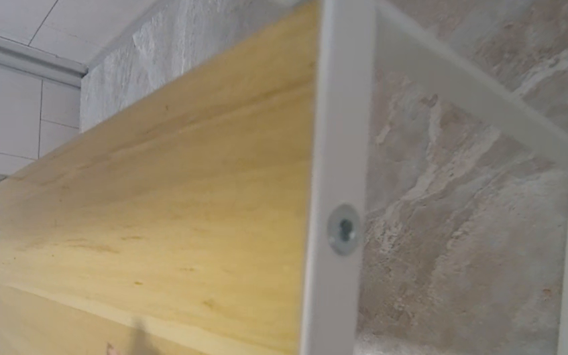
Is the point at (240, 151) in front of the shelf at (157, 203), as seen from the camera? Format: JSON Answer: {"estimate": true}
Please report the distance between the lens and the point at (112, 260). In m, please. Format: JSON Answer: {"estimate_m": 0.138}
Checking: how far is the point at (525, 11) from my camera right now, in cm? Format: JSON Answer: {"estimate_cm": 22.2}
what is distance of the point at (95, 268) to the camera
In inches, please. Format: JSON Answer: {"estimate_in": 5.8}
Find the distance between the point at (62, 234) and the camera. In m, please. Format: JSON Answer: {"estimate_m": 0.183}
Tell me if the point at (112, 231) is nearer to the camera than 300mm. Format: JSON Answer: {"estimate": true}
